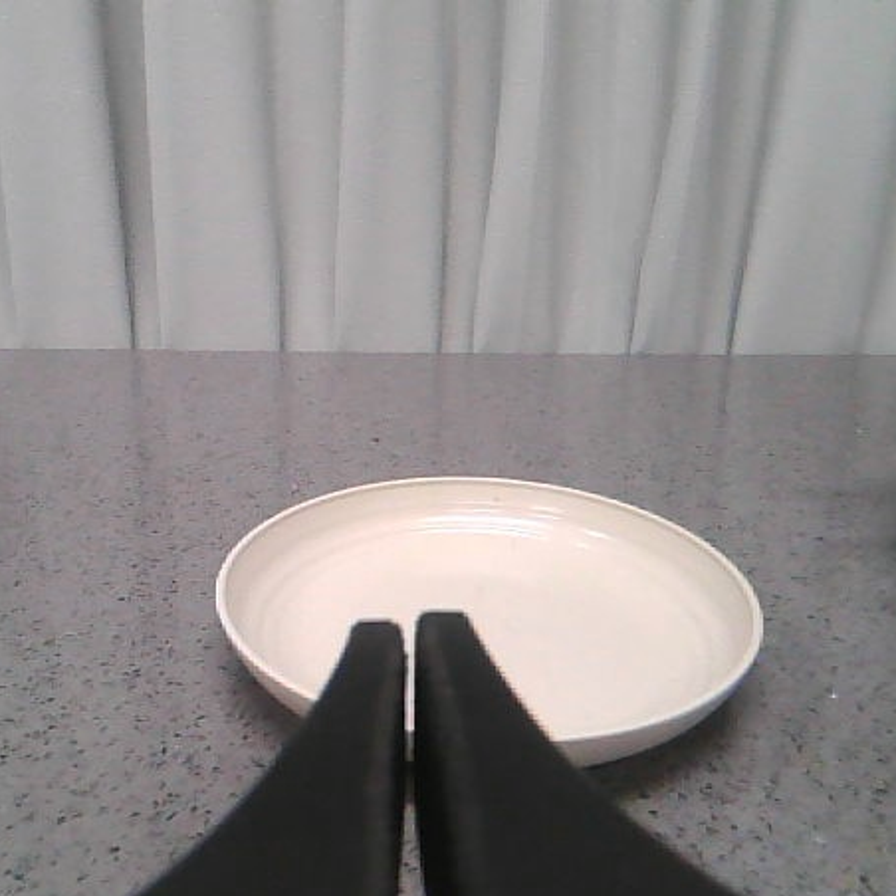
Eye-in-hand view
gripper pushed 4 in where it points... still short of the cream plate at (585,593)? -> Yep.
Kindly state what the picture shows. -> The picture shows an empty, pale plate on a speckled grey surface, with dark gripper fingers in the foreground and light curtains behind.
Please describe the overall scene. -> A round, cream-coloured plate with a raised rim rests on a speckled grey surface. Two dark gripper fingers extend from the bottom of the view in front of it. Pale grey curtains hang in folds across the background.
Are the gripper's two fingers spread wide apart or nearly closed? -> Nearly closed
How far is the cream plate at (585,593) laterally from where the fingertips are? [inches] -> For the cream plate at (585,593): 3.1 in right.
